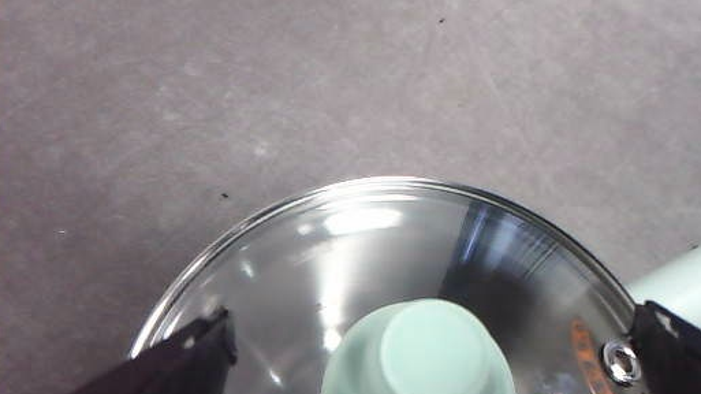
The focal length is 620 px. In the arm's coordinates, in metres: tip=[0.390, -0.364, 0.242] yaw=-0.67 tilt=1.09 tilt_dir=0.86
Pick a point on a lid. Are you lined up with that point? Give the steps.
Lid: at (347, 249)
Going straight down, the gripper lands at: (432, 368)
Error right in the image ≈ -0.025 m
Error up in the image ≈ 0.052 m
Image right, in the arm's axes = (cos(yaw), sin(yaw)) = (cos(-0.67), sin(-0.67)) = (0.784, -0.621)
Image up, in the arm's axes = (-sin(yaw), cos(yaw)) = (0.621, 0.784)
Move = error right × image right + error up × image up = -0.025 × (0.784, -0.621) + 0.052 × (0.621, 0.784) = (0.013, 0.056) m
Target = tip + move = (0.390, -0.364) + (0.013, 0.056) = (0.403, -0.308) m
Length of the move = √(0.013² + 0.056²) = 0.057 m
Lined up (within 0.02 m)? 0.057 ≥ 0.02, so no
